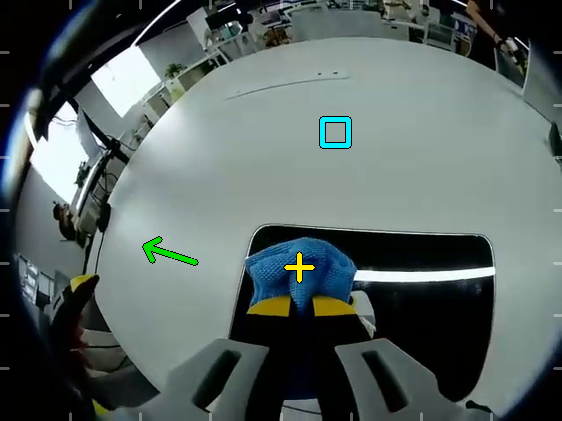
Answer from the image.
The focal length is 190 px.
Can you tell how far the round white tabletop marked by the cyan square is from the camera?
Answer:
214 mm
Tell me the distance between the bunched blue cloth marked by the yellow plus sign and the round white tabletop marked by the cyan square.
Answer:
182 mm
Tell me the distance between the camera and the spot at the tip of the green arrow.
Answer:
219 mm
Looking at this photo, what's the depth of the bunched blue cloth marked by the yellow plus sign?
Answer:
104 mm
